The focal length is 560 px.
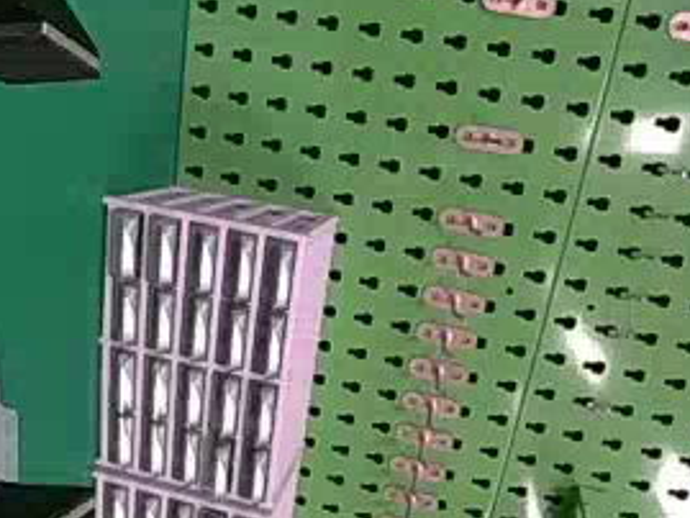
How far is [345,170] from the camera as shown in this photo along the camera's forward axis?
68.6cm

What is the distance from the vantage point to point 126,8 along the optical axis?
56.9cm

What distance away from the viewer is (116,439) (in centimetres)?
65.8

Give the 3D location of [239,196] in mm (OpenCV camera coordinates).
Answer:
(-134, -80, 720)

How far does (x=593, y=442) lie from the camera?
69.8cm

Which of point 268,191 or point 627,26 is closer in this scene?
point 627,26

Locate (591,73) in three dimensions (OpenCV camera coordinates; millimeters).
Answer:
(272, -205, 608)

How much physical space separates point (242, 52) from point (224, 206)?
198 millimetres

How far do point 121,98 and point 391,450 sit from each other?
55.0 centimetres

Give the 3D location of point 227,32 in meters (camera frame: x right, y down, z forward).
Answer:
(-0.141, -0.272, 0.678)

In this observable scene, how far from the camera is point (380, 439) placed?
756mm

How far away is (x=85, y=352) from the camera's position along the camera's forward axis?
1.987 ft

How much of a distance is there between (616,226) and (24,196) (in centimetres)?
61.1

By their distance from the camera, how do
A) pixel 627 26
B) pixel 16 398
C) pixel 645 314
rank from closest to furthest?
1. pixel 16 398
2. pixel 627 26
3. pixel 645 314

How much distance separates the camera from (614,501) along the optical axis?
71.0 cm

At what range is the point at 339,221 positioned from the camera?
2.300 ft

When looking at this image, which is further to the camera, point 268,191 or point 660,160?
point 268,191

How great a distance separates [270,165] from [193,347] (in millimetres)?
246

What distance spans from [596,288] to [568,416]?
174 mm

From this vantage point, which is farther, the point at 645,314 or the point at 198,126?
the point at 198,126

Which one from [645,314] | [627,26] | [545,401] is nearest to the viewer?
[627,26]

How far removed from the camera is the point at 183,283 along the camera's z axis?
58.4 centimetres

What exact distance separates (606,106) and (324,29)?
333mm
